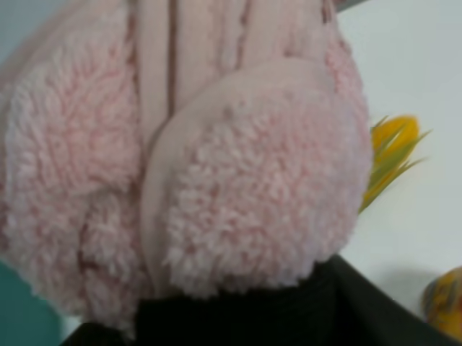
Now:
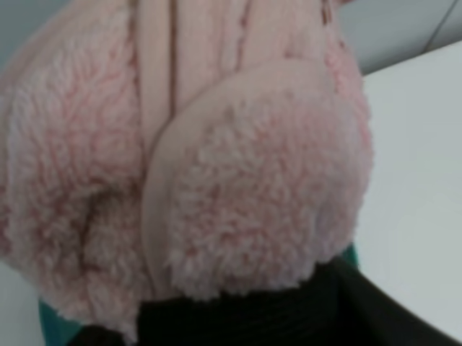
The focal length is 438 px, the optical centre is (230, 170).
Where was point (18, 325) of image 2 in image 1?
out of view
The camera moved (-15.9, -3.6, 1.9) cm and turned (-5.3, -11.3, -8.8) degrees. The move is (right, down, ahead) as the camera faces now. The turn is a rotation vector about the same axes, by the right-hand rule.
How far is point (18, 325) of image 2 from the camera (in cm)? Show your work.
Match in image 1: out of view, so can't triangulate
Depth ≈ 27.7 cm
